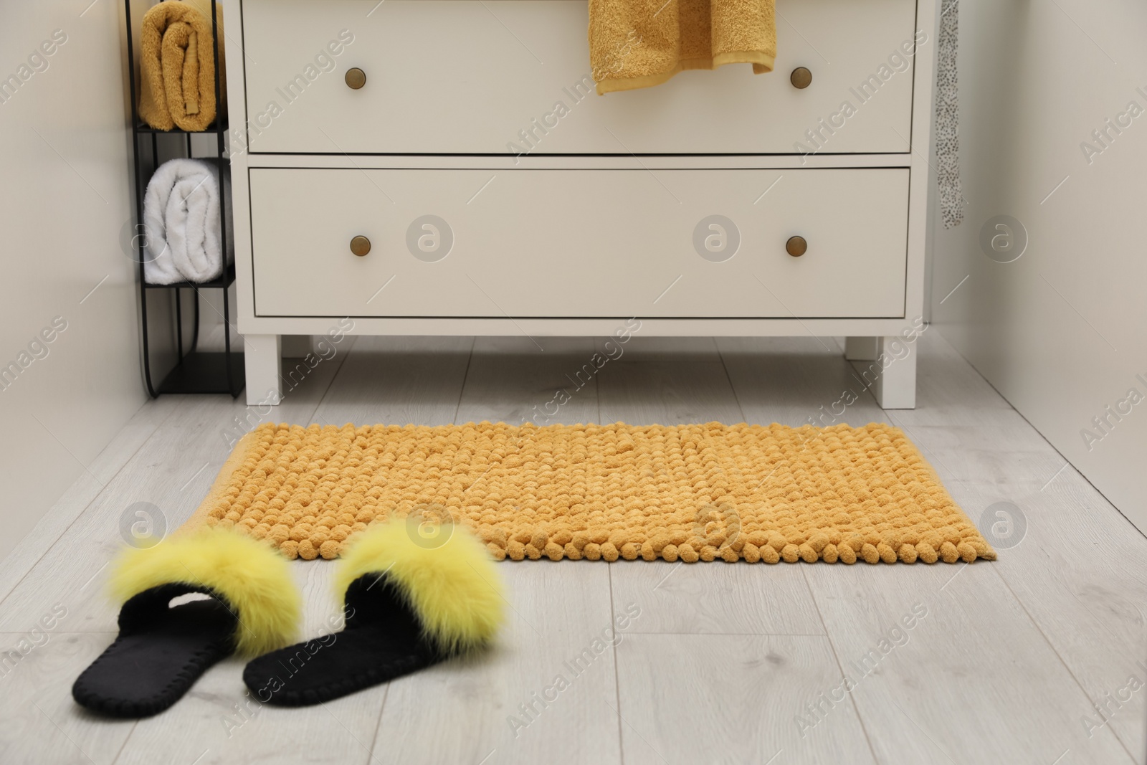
**Depth-wise, the fluffy slipper at (390, 615) or the orange bath mat: which comes first?**
The fluffy slipper

**Between the yellow fur slipper trim at (225, 579) and the surface at (98, 512), which is nearer the lens?**
The yellow fur slipper trim at (225, 579)

**Tell me: the drawer at (578, 241) or the black slipper sole at (347, 652), which is nearer the camera?**
The black slipper sole

**From the camera's point of view, which is nearer: the surface at (1013, 619) or the rolled white towel at (183, 224)?**
The surface at (1013, 619)

**Q: distance between the black slipper sole at (347, 652) and the orange bath mat at (601, 491)? A rough figure will do.**
0.4 m

**depth of the surface at (507, 272)
A rough figure will do.**
2.1 m

